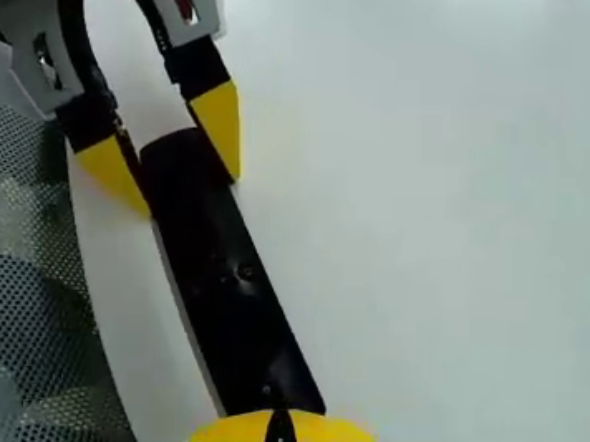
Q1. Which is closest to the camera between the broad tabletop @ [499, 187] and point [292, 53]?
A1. The broad tabletop @ [499, 187] sits closer.

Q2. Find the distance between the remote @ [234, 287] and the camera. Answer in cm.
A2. Roughly 14 cm.

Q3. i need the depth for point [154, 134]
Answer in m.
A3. 0.19 m or so.

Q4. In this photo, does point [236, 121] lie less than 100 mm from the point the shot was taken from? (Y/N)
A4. N

